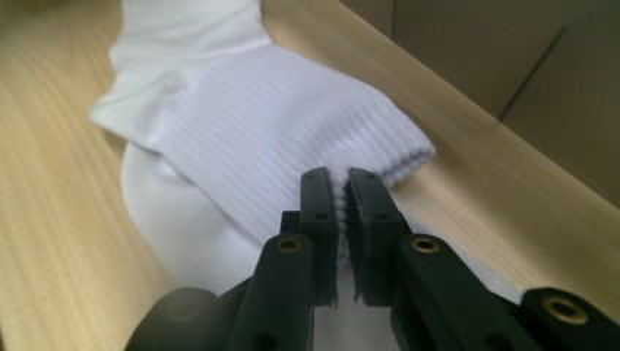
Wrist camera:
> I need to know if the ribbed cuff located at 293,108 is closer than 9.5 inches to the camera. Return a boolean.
True
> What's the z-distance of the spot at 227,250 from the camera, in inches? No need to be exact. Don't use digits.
Four inches.
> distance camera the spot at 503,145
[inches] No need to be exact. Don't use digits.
Five inches.
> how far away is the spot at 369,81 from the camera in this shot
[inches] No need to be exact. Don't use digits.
Six inches.
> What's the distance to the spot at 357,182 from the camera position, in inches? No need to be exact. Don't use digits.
Four inches.
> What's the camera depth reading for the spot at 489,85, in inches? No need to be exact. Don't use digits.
Five inches.
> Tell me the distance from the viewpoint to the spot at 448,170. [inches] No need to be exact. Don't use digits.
Five inches.
